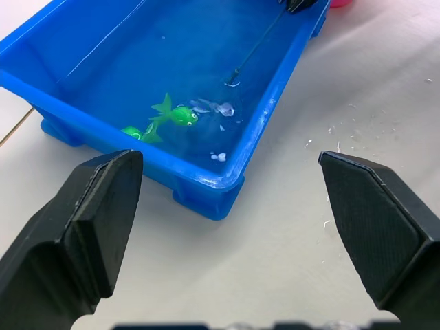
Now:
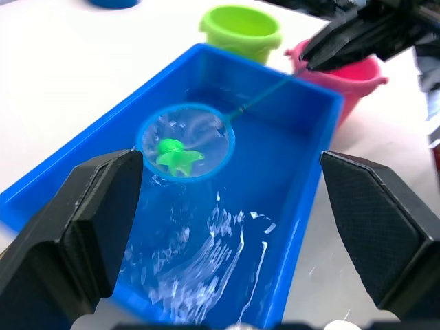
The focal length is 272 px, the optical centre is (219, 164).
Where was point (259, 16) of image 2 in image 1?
out of view
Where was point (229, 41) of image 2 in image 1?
out of view
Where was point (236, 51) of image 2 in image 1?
out of view
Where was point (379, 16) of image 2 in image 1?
out of view
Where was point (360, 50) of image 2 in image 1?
out of view
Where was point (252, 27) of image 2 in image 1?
out of view
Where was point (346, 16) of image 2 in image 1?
out of view
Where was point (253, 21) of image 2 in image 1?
out of view
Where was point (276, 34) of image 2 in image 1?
out of view
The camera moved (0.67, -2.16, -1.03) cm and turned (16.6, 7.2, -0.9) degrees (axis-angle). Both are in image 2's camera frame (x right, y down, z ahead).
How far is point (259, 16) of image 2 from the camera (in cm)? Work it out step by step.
In image 1: out of view, so can't triangulate
Estimated depth ≈ 39.6 cm
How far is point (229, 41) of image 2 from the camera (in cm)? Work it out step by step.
In image 1: out of view, so can't triangulate
Estimated depth ≈ 33.7 cm
